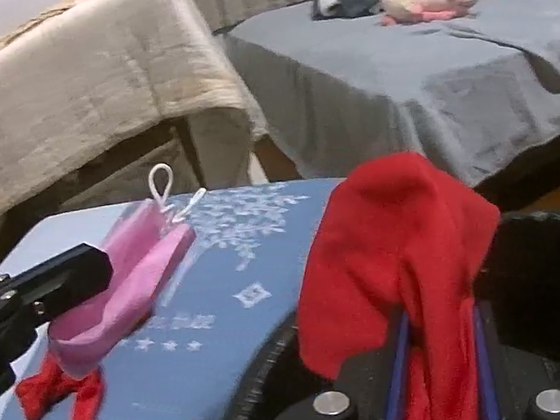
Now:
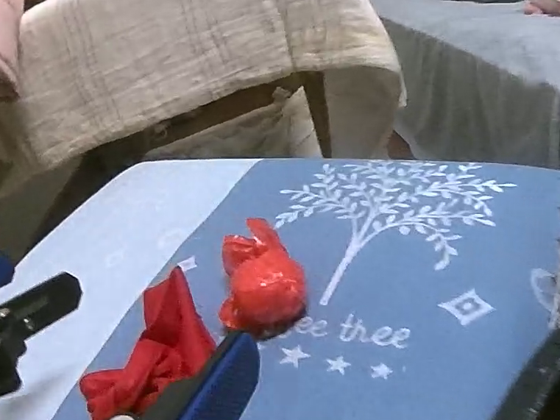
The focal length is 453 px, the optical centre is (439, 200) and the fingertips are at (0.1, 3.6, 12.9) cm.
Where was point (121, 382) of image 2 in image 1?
[38, 381]
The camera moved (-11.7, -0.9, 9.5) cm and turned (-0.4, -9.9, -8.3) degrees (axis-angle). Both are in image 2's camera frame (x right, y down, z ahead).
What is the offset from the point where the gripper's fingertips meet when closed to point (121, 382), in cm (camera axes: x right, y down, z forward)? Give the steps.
Same point in image 1: (38, 381)
Lens distortion: too large to triangulate
Estimated depth ~ 20.7 cm
Right of the camera ~ -19.3 cm
Down from the camera ~ 11.0 cm
From the fingertips = (right, down, depth) - fingertips = (-19.3, 11.0, 20.7) - (0.1, 3.6, 12.9) = (-19.4, 7.4, 7.8) cm
Between the fingers? no
